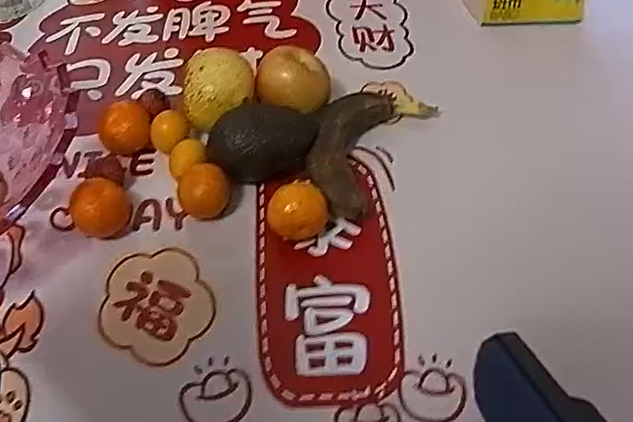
Which is safer from a crop that removes the bottom part of the photo, the yellowish round fruit at pixel column 217, row 79 or the bright orange at pixel column 98, row 204? The yellowish round fruit.
Sweeping a vertical line from the image's left edge toward its right, would it reach the avocado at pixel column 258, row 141 before the bright orange at pixel column 98, row 204? No.
If a robot used the avocado's position as its estimate of where the bright orange at pixel column 98, row 204 is, which way would that estimate be off in the image, left or right? Right.
Between saying the yellowish round fruit at pixel column 217, row 79 is on the photo's right and saying it is on the photo's left, which is the mistake, the first or the second? The first.
